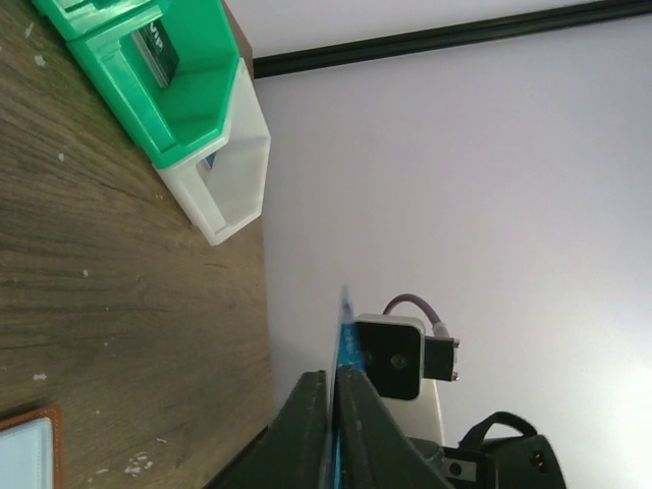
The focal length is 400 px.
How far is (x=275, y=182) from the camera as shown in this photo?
2.649 feet

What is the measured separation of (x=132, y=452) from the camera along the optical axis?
327mm

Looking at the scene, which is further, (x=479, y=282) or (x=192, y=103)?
(x=479, y=282)

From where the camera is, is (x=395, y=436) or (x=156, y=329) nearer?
(x=395, y=436)

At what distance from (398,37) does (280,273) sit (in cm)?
52.7

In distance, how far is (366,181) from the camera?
783mm

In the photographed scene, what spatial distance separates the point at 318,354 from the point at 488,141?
51.7 centimetres

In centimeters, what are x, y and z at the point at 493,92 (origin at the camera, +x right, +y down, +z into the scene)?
(31.7, -30.3, 77.0)

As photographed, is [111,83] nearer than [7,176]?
No

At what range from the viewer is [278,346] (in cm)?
75.7

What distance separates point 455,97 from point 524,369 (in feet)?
1.715

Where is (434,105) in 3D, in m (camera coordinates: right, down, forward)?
(0.206, -0.282, 0.786)

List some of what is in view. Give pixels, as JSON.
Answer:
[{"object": "card", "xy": [346, 326]}]

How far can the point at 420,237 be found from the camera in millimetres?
751

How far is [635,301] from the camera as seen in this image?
2.195 ft

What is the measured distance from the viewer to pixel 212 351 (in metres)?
0.488

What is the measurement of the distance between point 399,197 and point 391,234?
75 millimetres

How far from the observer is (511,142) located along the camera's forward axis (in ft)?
2.460
